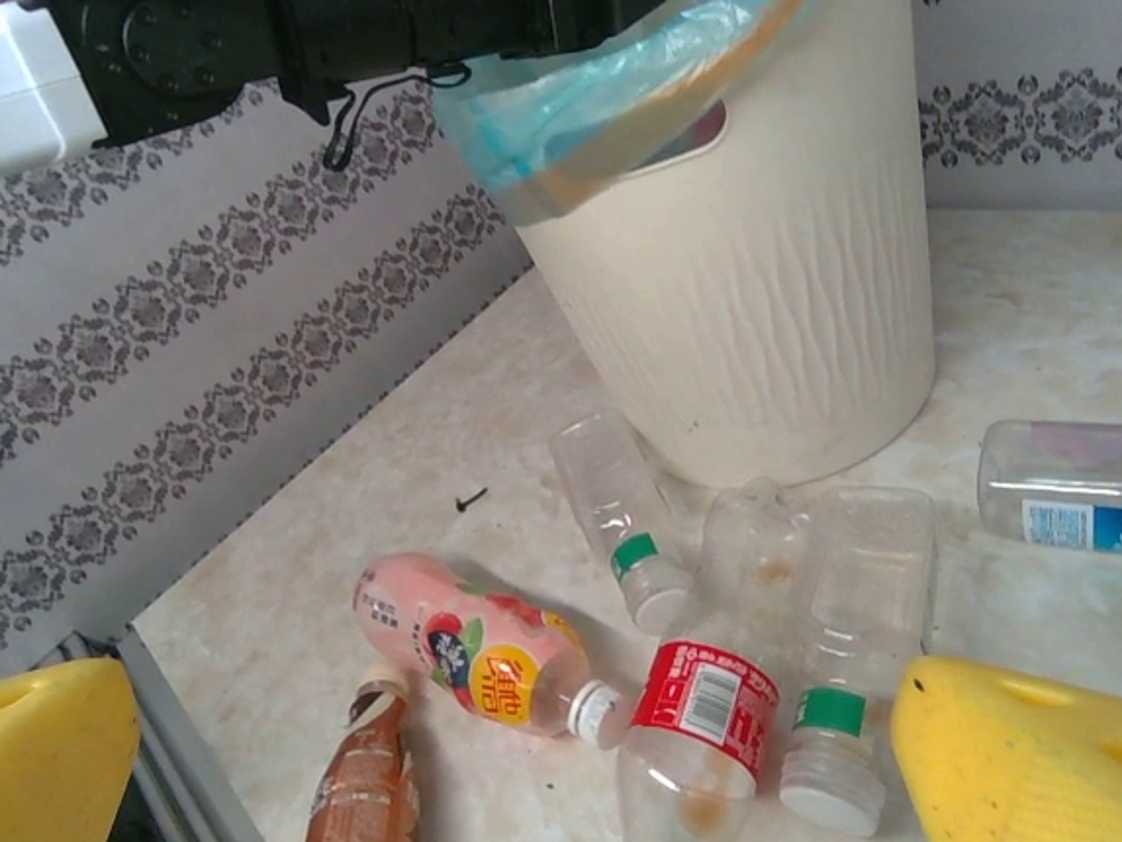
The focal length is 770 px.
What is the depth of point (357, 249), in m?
0.855
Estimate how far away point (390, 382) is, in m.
0.914
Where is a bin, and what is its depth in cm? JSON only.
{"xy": [741, 284], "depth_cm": 39.8}
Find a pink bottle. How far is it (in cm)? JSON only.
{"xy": [512, 660], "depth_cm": 40.9}
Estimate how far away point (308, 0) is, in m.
0.313
